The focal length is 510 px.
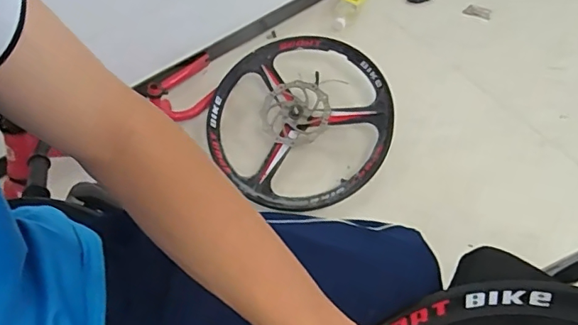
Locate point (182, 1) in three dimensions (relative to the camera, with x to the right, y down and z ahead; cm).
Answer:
(-24.5, -36.9, 116.1)

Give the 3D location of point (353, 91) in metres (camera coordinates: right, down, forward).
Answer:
(0.158, -0.174, 1.234)

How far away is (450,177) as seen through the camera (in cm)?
116.5

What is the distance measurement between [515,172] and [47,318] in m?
1.020

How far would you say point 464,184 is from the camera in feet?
3.786

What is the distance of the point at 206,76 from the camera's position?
1311 millimetres

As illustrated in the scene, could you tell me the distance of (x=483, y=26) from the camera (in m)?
1.352

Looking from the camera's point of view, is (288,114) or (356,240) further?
(288,114)

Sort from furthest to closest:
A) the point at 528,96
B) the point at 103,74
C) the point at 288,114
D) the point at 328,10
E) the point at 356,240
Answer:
1. the point at 328,10
2. the point at 528,96
3. the point at 288,114
4. the point at 356,240
5. the point at 103,74

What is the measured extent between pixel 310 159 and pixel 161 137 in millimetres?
840

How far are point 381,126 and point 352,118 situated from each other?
65 millimetres

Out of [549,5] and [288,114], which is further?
[549,5]

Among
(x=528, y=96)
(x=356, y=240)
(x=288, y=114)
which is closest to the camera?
(x=356, y=240)

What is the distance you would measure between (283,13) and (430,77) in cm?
44.8

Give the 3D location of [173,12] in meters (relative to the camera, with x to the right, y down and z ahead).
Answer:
(-0.270, -0.351, 1.183)

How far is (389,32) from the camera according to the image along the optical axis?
4.410ft

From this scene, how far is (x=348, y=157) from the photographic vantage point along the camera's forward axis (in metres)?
1.147

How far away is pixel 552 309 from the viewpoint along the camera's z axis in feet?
1.499

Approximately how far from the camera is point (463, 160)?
116.5cm

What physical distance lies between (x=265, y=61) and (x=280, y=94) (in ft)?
0.366

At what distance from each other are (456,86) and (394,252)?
0.794 metres

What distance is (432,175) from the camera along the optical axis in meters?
1.170

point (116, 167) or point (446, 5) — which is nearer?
point (116, 167)
